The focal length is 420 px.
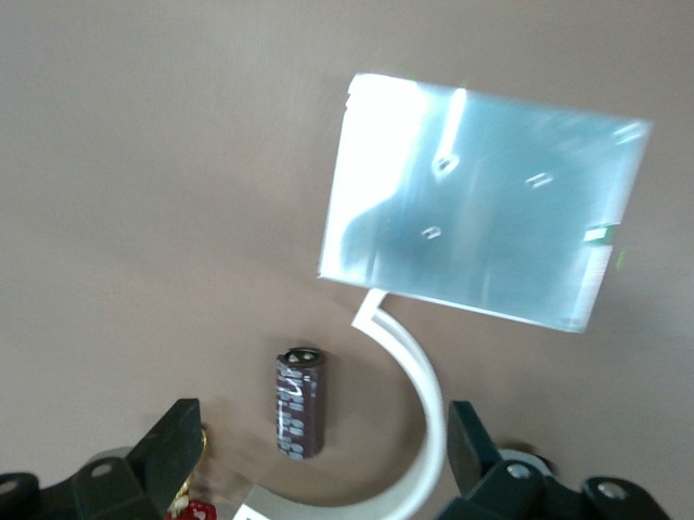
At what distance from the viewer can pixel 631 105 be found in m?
0.215

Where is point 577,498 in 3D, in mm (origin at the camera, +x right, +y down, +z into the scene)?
(55, 56, 100)

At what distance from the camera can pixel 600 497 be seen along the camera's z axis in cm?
9.3

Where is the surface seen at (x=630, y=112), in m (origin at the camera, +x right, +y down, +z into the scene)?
(0.145, -0.079, 0.216)

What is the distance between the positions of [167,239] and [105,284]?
0.058 meters

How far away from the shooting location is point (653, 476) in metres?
0.252

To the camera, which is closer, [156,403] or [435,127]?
[435,127]

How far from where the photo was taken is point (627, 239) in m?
0.228

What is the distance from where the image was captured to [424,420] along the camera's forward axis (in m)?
0.268

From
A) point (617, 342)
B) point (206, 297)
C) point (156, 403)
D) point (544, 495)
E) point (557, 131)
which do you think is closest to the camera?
point (544, 495)

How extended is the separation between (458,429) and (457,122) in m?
0.135

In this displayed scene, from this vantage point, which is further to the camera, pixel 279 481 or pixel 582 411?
pixel 279 481

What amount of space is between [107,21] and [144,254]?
14.1 cm

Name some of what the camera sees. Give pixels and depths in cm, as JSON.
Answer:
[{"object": "dark cylindrical capacitor", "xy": [298, 401], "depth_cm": 24.9}, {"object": "shiny square metal plate", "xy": [477, 200], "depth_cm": 20.0}]

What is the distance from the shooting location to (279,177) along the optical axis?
0.251m

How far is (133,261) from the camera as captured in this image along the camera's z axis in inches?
10.92

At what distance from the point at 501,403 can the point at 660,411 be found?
9.0 cm

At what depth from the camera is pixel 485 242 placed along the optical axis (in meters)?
0.203
